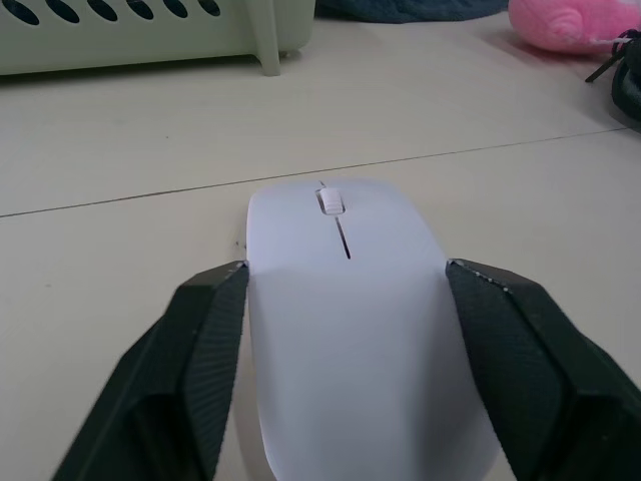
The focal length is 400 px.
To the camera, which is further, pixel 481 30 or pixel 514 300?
pixel 481 30

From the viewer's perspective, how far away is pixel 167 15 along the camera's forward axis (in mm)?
209

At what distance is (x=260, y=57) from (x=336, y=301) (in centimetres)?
20.0

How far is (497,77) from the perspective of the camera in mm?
279

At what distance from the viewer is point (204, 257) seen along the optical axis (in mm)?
142

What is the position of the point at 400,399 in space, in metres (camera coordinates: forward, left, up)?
(0.078, -0.016, -0.032)

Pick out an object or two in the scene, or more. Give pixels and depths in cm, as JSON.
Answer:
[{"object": "mouse", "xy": [351, 300], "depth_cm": 9.2}]

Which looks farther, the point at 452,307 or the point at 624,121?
the point at 624,121

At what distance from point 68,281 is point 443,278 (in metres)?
0.121

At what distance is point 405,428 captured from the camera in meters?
0.076

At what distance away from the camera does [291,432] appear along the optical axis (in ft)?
0.252

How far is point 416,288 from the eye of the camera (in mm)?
95

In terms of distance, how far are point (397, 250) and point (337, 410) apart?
4.5 centimetres

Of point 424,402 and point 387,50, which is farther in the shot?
point 387,50

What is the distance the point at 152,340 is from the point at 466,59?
0.318 meters

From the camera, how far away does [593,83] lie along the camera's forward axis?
0.910 feet

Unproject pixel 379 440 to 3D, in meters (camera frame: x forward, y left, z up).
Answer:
(0.075, -0.012, -0.038)

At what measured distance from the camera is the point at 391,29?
1.133ft
